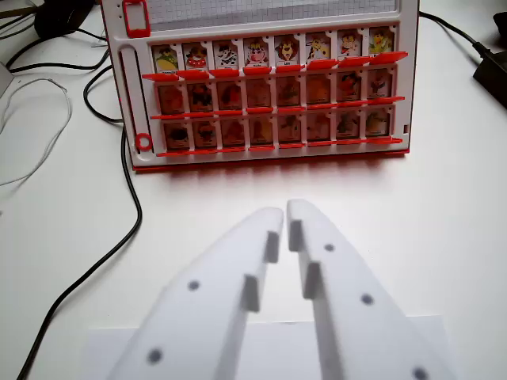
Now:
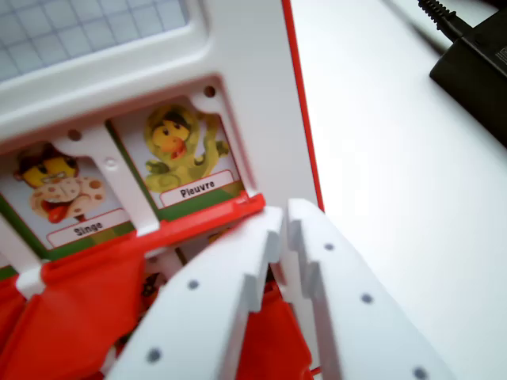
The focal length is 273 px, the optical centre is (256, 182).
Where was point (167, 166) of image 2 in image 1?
[374, 46]
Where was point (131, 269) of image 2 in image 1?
[364, 60]
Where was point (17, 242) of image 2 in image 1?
[334, 52]
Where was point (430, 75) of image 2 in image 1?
[473, 76]
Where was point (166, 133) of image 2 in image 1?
[378, 36]
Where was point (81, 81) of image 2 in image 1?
[370, 16]
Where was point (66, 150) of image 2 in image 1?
[358, 31]
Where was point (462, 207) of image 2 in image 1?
[474, 125]
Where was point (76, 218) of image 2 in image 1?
[346, 53]
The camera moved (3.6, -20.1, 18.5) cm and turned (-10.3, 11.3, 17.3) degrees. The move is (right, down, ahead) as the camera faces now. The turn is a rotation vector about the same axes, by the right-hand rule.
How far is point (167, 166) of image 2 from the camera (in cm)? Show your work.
Same point in image 1: (374, 46)
Lens distortion: small
Corrected for the turn = (374, 46) rotated by (10.3, -11.3, -17.3) degrees = (270, -37)
Shift in y = -37 - 166 = -203 px
Pixels from centre = -37 - 182 = -219 px
Depth = (focal length * move down - pixels from centre * move ahead) / shift = (273 * (-20.1) - (-219) * 18.5) / (-203) = (-5487.3 - (-4051.5)) / (-203) = -1435.8 / (-203) = 7.1 cm
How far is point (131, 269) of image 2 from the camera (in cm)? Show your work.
Same point in image 1: (364, 60)
Lens distortion: small
Corrected for the turn = (364, 60) rotated by (10.3, -11.3, -17.3) degrees = (264, -18)
Shift in y = -18 - 269 = -287 px
Pixels from centre = -18 - 182 = -200 px
Depth = (focal length * move down - pixels from centre * move ahead) / shift = (273 * (-20.1) - (-200) * 18.5) / (-287) = (-5487.3 - (-3700)) / (-287) = -1787.3 / (-287) = 6.2 cm
